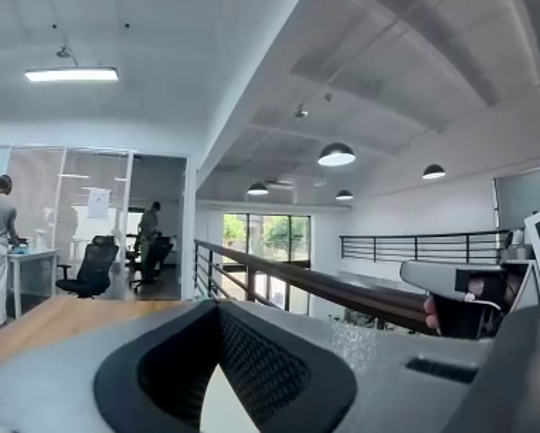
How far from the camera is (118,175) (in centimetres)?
257.7

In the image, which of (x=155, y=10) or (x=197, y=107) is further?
(x=197, y=107)

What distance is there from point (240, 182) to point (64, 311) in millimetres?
5784

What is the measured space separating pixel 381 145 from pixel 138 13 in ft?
19.53

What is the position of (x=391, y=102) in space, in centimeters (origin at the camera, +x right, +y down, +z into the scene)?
(248.5, -212.6, 376.7)

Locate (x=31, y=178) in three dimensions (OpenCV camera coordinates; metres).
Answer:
(-3.437, -0.501, 1.878)

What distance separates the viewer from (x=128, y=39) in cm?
178.4

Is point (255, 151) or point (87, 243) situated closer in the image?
point (87, 243)

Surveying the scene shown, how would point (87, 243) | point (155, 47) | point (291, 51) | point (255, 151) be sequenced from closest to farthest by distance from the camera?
point (291, 51) → point (155, 47) → point (87, 243) → point (255, 151)

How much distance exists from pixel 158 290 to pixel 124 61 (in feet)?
12.69

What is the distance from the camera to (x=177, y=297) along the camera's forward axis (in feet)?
10.51

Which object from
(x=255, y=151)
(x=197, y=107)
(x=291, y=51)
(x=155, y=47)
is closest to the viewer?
(x=291, y=51)

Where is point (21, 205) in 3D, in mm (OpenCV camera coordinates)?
(-3523, -75, 1789)

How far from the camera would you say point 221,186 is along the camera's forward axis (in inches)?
235.20

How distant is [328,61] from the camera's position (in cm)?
284.8

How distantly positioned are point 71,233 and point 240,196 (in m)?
4.52

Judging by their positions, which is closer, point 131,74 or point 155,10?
point 155,10

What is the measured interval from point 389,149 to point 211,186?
5110mm

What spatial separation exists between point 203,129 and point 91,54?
2.10m

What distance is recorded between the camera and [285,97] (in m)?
3.45

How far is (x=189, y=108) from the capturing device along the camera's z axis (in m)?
3.10

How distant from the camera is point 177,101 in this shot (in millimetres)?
3025

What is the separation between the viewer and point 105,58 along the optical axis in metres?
1.95
